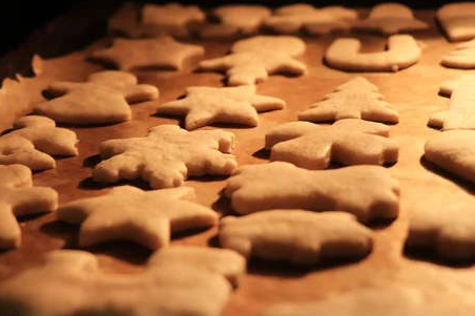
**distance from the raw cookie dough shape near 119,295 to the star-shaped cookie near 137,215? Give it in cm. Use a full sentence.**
The distance of the raw cookie dough shape near 119,295 from the star-shaped cookie near 137,215 is about 5 cm.

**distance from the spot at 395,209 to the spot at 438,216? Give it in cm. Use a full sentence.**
The distance of the spot at 395,209 from the spot at 438,216 is about 2 cm.

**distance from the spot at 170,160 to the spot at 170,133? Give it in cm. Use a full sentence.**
The distance of the spot at 170,160 from the spot at 170,133 is about 3 cm.

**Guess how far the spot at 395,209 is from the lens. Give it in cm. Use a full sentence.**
The spot at 395,209 is at a depth of 46 cm.

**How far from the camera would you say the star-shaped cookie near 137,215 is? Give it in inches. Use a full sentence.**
The distance from the camera to the star-shaped cookie near 137,215 is 18 in.

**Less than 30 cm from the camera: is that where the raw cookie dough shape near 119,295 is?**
nope

